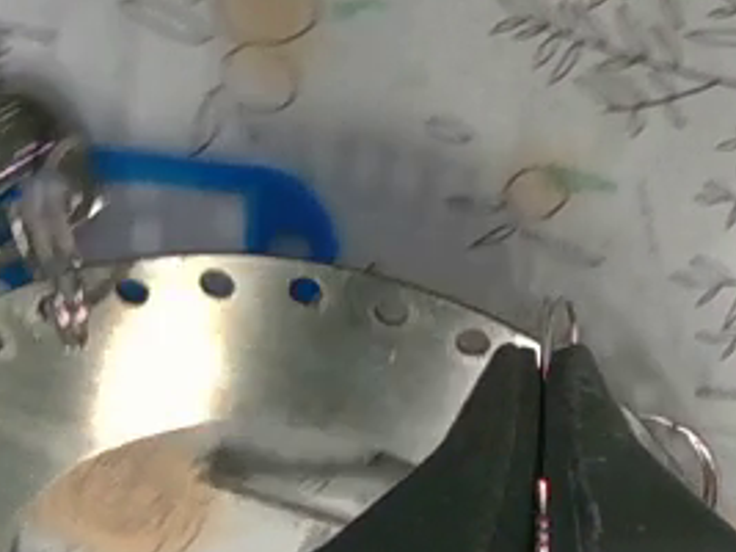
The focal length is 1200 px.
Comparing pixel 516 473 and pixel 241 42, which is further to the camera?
pixel 241 42

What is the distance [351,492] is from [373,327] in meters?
0.03

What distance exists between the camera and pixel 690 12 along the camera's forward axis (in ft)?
0.48

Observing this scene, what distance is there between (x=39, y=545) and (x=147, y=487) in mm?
22

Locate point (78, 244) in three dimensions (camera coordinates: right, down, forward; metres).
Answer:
(-0.039, -0.005, 0.171)

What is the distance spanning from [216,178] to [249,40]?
2.0 centimetres

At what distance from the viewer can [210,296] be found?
0.562 feet

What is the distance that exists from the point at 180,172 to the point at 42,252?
0.02 m

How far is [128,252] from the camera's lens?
171 mm

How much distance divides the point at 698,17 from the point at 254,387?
82mm

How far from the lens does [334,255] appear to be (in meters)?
0.17

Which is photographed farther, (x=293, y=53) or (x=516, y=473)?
(x=293, y=53)

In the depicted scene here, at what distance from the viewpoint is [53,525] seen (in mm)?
197

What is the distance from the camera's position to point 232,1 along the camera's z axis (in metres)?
0.15

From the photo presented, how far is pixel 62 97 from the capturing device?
163 mm

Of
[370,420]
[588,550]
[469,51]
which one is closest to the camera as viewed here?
[588,550]

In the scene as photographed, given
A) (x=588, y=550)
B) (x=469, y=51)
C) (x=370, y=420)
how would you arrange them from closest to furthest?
(x=588, y=550)
(x=469, y=51)
(x=370, y=420)

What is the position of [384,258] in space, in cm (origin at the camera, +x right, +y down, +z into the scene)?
(0.3, -0.3, 16.8)

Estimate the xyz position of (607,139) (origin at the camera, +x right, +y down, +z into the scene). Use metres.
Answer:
(0.032, -0.018, 0.156)

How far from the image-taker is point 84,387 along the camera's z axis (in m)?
0.18

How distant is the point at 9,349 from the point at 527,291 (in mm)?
74

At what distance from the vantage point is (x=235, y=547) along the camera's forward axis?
0.20 meters

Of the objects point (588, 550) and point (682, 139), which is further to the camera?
point (682, 139)
